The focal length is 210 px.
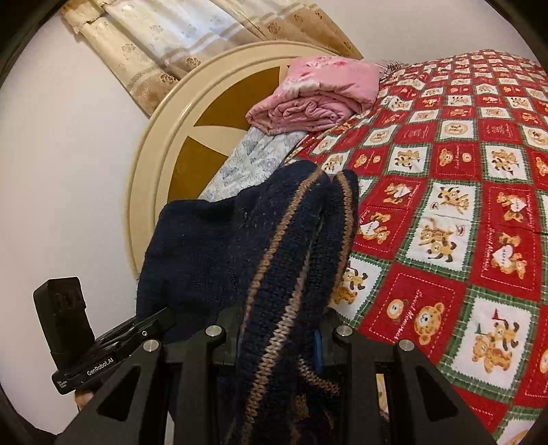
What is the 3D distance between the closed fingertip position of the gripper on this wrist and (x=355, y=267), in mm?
160

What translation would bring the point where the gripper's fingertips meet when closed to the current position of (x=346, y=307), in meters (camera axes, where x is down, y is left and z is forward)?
(0.047, -0.080, 0.097)

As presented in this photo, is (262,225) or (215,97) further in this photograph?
(215,97)

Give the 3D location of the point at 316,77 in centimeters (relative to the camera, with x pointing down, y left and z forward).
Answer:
(-55.2, -14.2, 57.4)

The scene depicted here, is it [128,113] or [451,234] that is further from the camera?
[128,113]

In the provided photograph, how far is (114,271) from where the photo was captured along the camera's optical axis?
0.70m

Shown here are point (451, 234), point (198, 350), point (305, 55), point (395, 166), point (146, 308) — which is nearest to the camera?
point (198, 350)

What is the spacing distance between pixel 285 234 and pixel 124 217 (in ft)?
2.85

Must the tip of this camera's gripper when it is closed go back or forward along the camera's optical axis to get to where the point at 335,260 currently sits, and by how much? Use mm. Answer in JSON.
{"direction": "back", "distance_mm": 35}

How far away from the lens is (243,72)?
2.565ft

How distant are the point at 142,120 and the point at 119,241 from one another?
53.7cm

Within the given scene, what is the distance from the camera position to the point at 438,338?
0.13 metres

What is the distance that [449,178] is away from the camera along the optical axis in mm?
231

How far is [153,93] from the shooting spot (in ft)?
2.10

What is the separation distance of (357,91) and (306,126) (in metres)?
0.24

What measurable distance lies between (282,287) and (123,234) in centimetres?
90.4

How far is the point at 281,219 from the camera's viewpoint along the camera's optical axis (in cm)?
9.7

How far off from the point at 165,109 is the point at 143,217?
463 millimetres

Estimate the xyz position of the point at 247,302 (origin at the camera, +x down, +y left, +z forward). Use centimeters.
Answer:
(2.6, 1.1, 7.9)

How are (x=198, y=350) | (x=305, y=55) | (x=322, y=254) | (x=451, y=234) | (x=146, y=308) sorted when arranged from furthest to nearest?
(x=305, y=55) > (x=451, y=234) > (x=146, y=308) > (x=322, y=254) > (x=198, y=350)

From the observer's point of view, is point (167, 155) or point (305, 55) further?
point (305, 55)

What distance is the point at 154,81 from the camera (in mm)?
617

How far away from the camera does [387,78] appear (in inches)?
27.93

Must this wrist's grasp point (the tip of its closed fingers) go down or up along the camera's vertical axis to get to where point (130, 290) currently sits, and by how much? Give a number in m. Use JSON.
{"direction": "down", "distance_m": 0.209}

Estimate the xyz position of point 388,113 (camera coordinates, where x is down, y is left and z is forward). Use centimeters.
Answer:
(-34.4, -31.4, 45.9)

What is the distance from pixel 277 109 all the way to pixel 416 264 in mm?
735

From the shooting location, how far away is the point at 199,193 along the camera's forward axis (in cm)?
83.2
